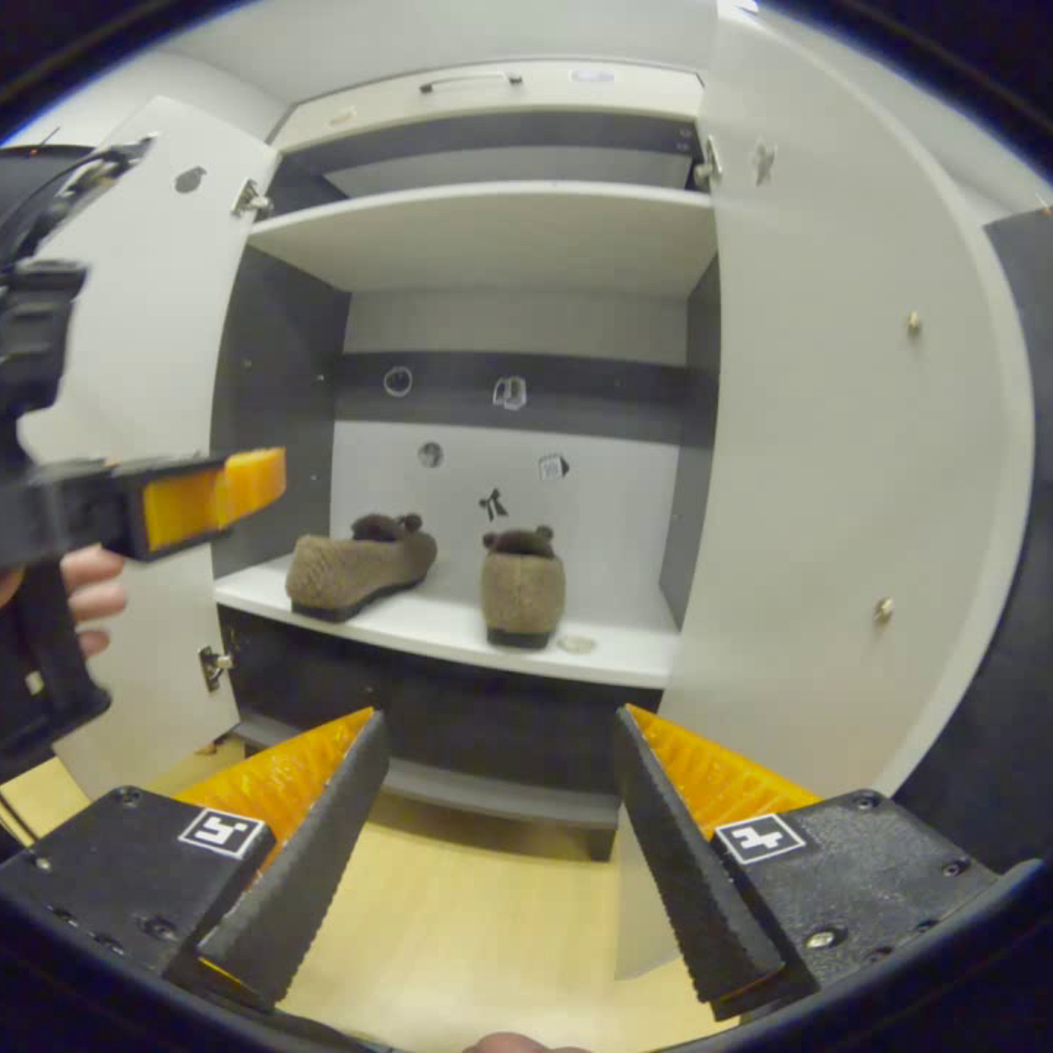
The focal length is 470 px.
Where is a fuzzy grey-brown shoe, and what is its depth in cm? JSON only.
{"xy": [527, 587], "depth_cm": 37.0}
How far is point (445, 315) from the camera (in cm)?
59.2
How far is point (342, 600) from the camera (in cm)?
37.9
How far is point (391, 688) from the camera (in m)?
0.572
